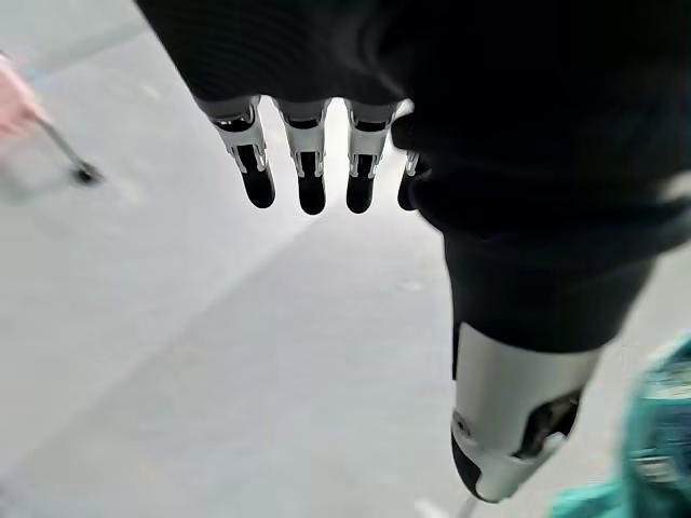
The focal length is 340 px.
From the camera's point of view, which is nearer: point 368,161 or point 406,407?
point 368,161

Determine whether point 567,386 or point 187,432 is closer to the camera.
point 567,386

Give me the depth of point 447,464. Roughly is fine.
759 mm

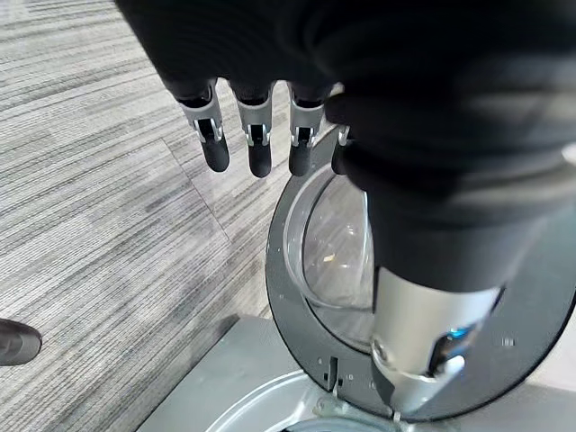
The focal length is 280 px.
From the camera's point of view, which is nearer: point 369,208 or point 19,201?
point 369,208

Determine whether point 198,243 or point 34,328 is closer to the camera.
point 34,328

Give me the depth of point 458,239. Roughly is fine.
64 mm

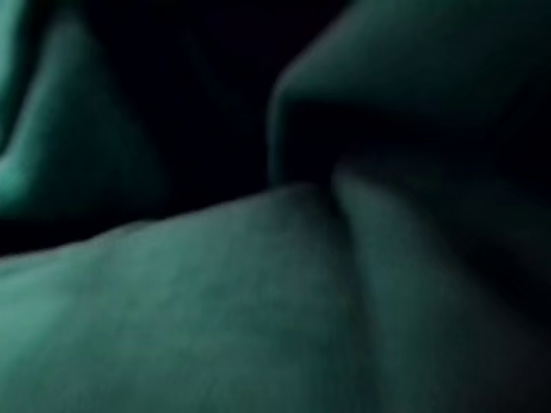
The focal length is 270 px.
Give me the depth of point 41,136. Roughly is fine.
74 mm

